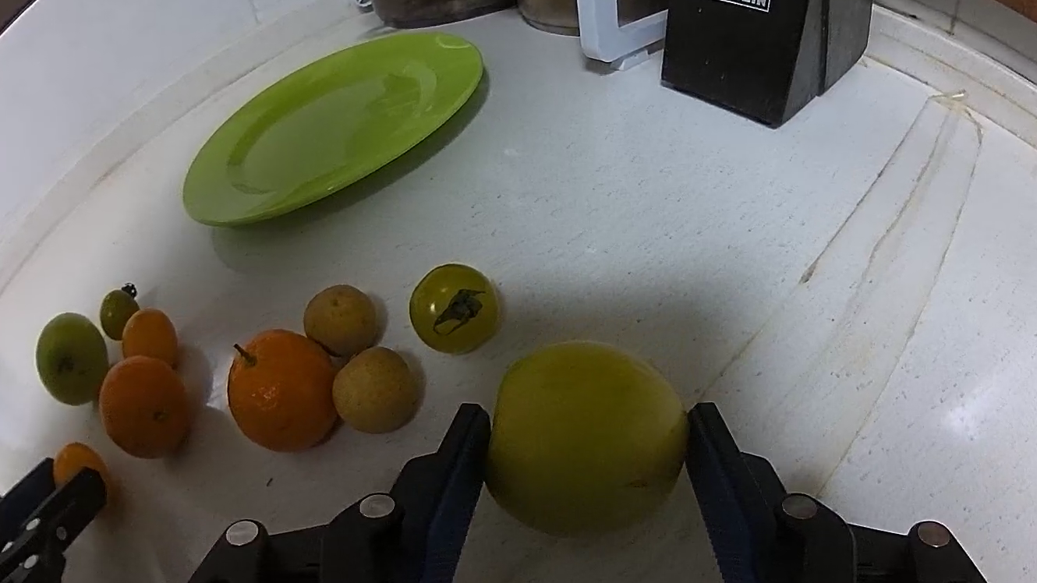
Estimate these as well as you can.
Q: Of the two, the black knife block at (764, 27) and the green tomato at (456, 312), which is closest to the camera? Reply in plain English.
A: It's the green tomato.
Q: Measure the width of the green tomato at (456, 312) from the image. Reply in plain English.
A: roughly 2.9 cm
